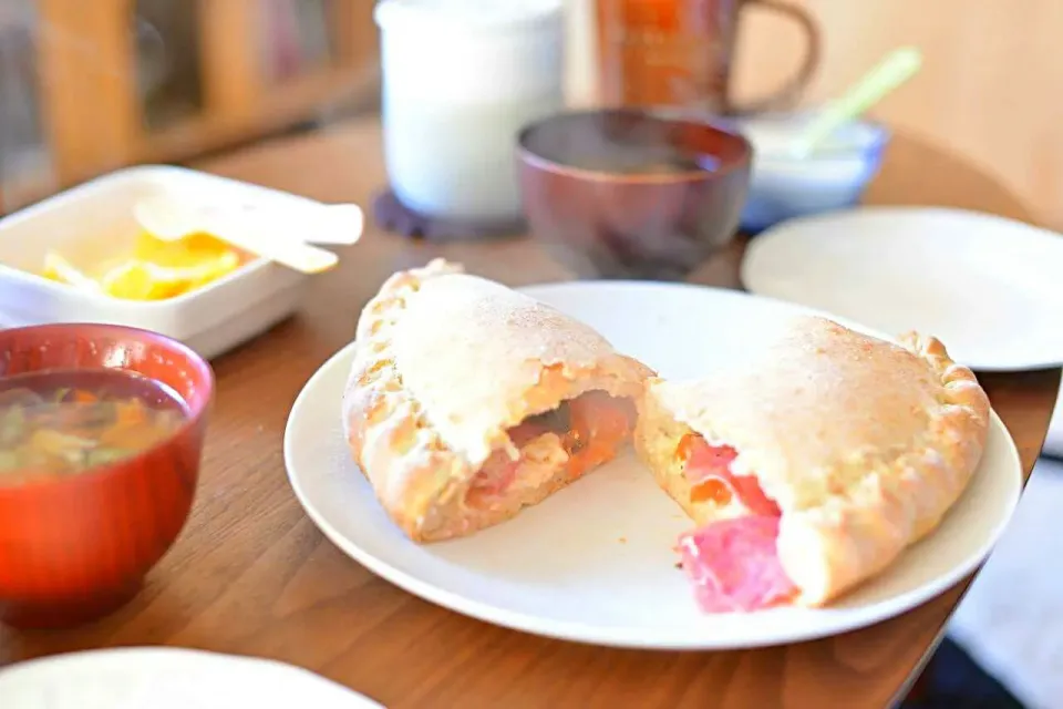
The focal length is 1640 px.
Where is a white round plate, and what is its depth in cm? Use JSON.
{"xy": [617, 503], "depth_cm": 60.5}
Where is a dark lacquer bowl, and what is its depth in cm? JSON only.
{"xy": [632, 191], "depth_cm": 73.4}
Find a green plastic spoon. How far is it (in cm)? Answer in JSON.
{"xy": [859, 98], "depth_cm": 92.8}
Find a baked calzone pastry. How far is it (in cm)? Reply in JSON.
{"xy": [811, 460], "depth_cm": 56.2}
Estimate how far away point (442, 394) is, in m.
0.60
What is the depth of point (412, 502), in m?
0.56
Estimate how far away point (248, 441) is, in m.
0.65
